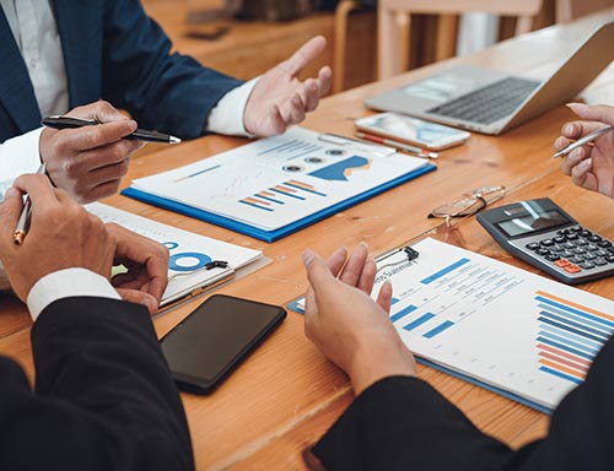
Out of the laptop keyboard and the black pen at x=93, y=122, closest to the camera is the black pen.
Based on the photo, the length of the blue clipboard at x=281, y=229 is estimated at 0.3 meters.
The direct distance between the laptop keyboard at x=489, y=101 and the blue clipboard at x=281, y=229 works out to 0.6 meters.
